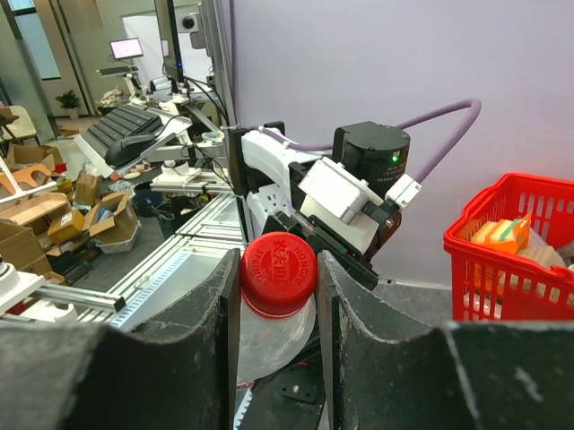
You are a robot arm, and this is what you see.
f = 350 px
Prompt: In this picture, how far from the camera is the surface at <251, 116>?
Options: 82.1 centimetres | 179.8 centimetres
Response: 82.1 centimetres

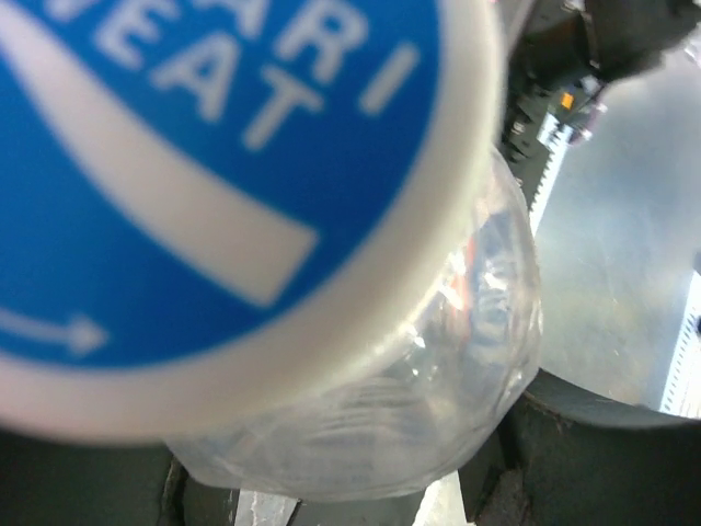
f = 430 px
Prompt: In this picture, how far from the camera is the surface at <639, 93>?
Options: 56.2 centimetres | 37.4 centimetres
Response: 56.2 centimetres

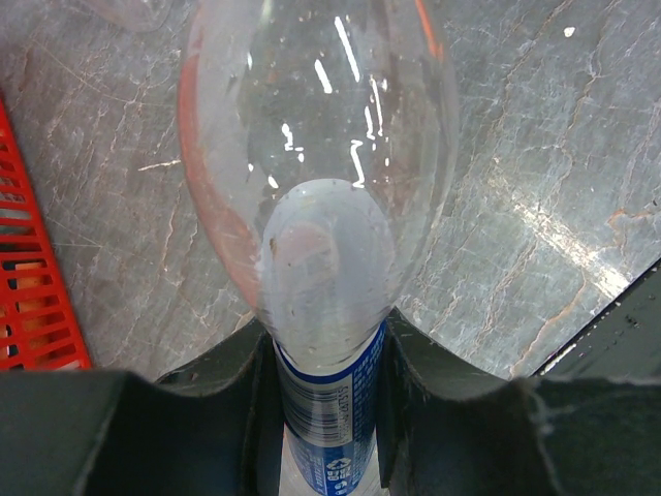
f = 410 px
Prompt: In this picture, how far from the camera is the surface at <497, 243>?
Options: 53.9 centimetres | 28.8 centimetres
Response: 28.8 centimetres

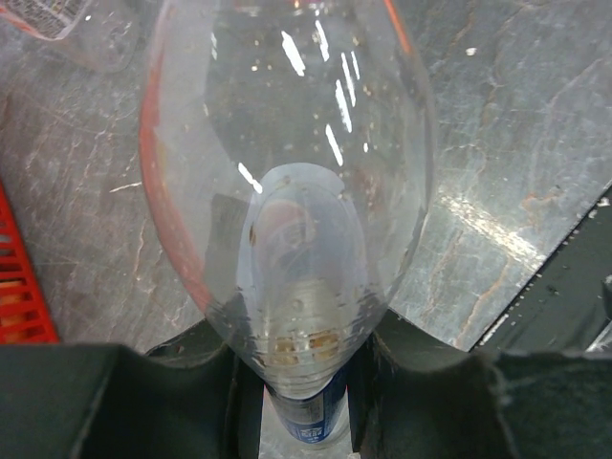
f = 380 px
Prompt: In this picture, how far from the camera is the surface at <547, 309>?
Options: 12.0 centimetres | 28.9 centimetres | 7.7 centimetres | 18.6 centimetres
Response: 28.9 centimetres

